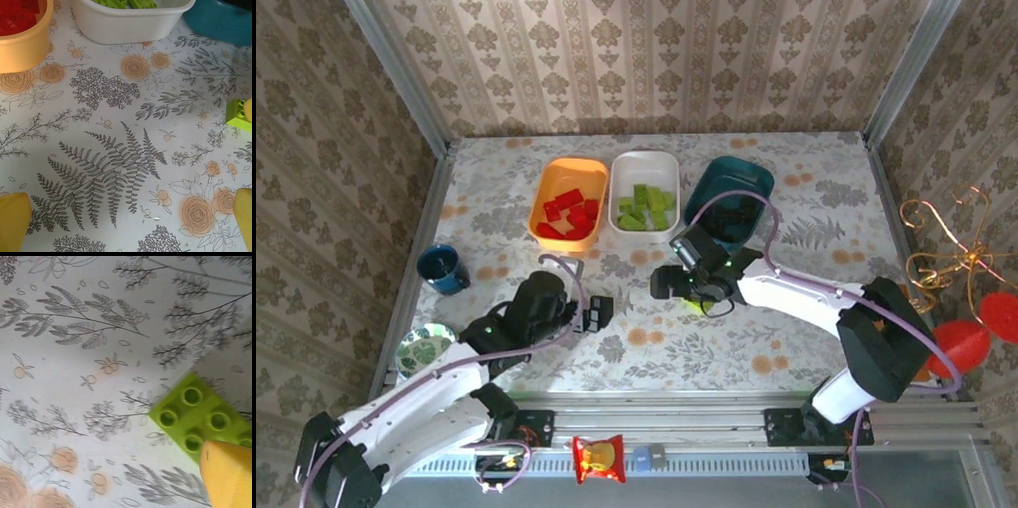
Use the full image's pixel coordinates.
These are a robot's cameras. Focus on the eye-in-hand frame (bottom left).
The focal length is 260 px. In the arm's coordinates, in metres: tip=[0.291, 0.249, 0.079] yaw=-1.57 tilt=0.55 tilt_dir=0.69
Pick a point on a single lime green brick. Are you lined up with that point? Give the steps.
Single lime green brick: at (196, 416)
Spot straight below the gripper: (130, 413)
Gap right in the image ≈ 0.036 m
Gap up in the image ≈ 0.002 m
Image right, in the arm's axes = (cos(yaw), sin(yaw)) = (cos(-1.57), sin(-1.57)) = (0.001, -1.000)
Image up, in the arm's axes = (-sin(yaw), cos(yaw)) = (1.000, 0.001)
Move = gap right · image right + gap up · image up = 0.036 · (0.001, -1.000) + 0.002 · (1.000, 0.001) = (0.002, -0.036) m
New position = tip + move = (0.291, 0.249) + (0.002, -0.036) = (0.293, 0.213) m
Distance to move = √(0.002² + (-0.036)²) = 0.036 m
Lined up (within 0.02 m)? 0.036 ≥ 0.02, so no
